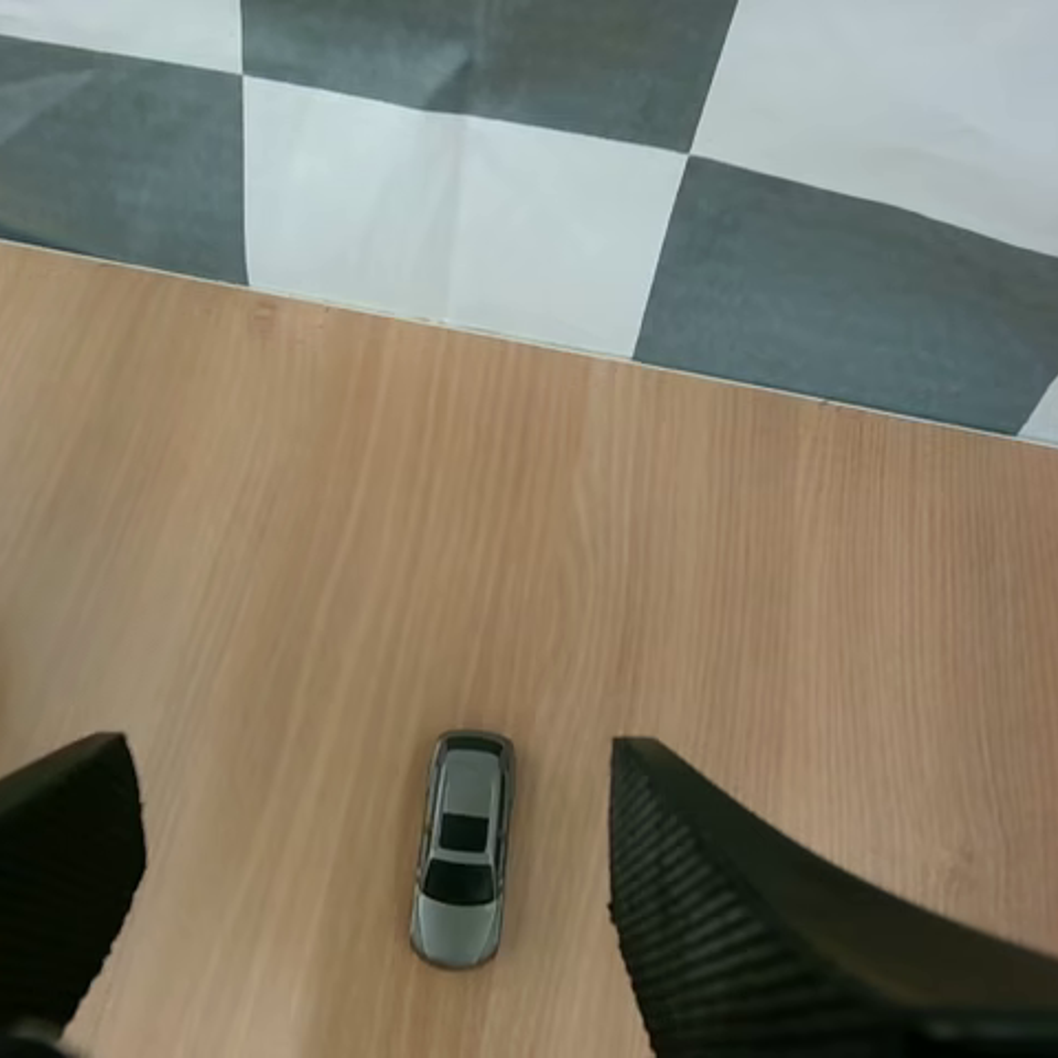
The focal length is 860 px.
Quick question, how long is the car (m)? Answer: 0.066
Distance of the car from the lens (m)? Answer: 0.243
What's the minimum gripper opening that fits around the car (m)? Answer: 0.025
